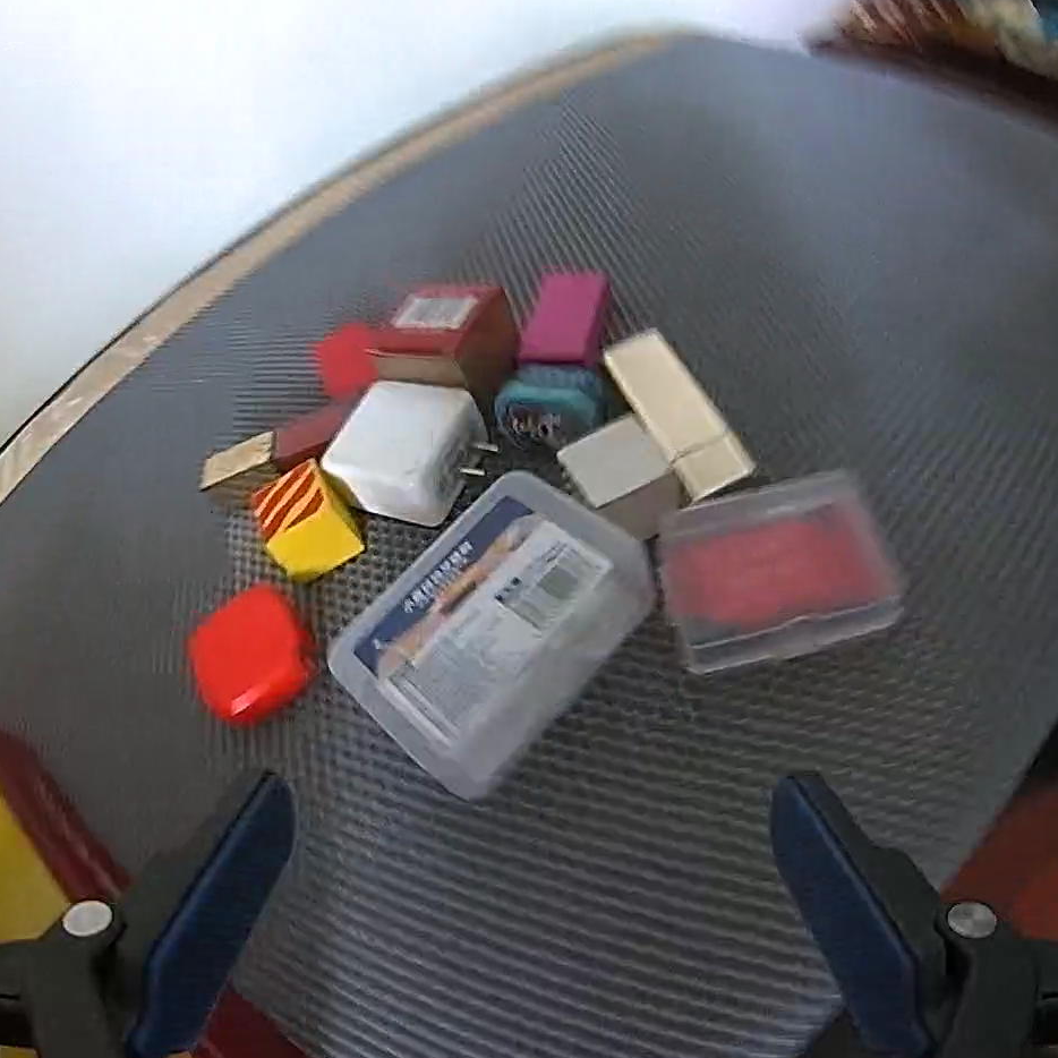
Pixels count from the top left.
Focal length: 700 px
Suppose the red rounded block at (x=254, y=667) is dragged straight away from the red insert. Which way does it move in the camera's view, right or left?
Left.
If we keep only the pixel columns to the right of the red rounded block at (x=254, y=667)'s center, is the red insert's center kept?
Yes.
